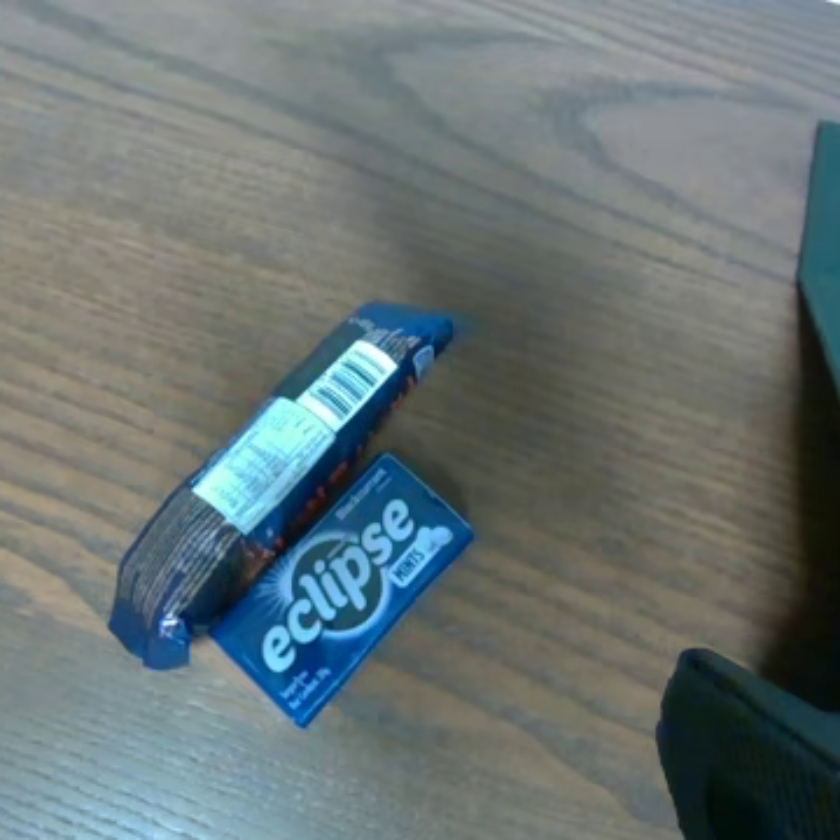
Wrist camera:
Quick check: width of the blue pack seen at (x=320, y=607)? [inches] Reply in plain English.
Roughly 1.4 inches.
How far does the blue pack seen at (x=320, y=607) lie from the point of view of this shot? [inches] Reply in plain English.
Its depth is about 8.5 inches.
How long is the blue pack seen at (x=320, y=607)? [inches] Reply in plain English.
Roughly 2.9 inches.
